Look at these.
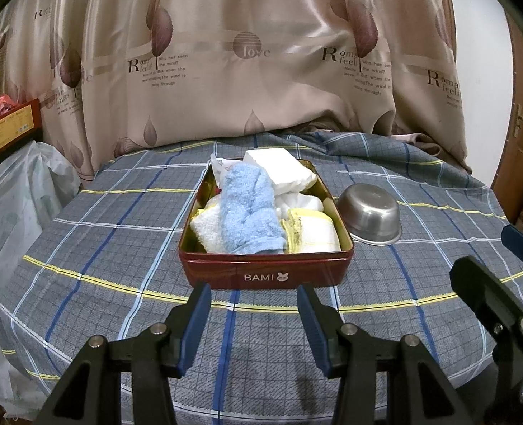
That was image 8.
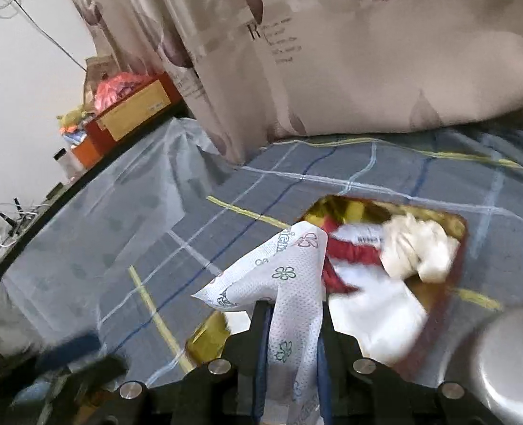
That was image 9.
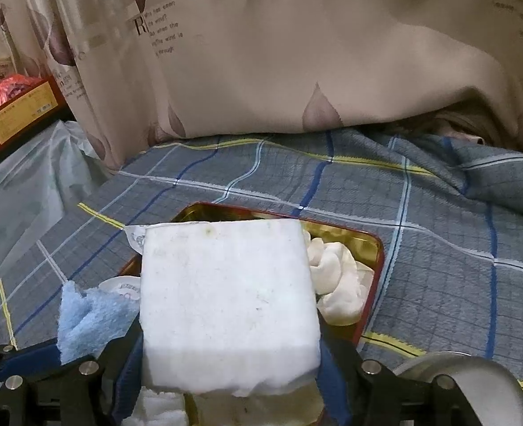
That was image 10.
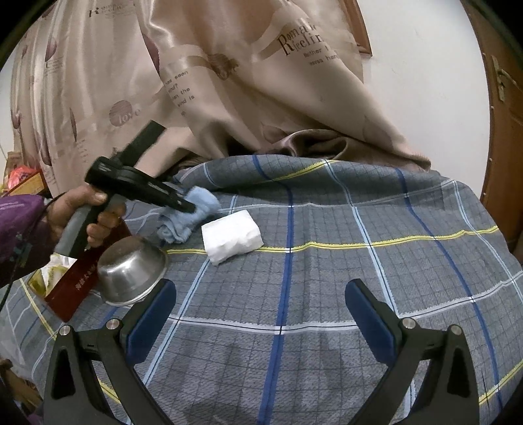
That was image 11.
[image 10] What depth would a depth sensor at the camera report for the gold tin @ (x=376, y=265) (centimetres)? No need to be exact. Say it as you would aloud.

Sixteen centimetres.

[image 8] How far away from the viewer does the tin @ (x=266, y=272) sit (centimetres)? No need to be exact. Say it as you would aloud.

Twenty-one centimetres.

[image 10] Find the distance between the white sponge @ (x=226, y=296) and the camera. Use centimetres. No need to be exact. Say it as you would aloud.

Ten centimetres.

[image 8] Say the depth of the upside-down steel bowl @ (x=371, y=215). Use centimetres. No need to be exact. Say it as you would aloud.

Twenty-eight centimetres.

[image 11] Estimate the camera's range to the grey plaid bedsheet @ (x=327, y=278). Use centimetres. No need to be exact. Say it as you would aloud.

Nineteen centimetres.

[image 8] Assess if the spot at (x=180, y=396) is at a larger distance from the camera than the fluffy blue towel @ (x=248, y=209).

No.

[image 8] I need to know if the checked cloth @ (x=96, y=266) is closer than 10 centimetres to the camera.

No.

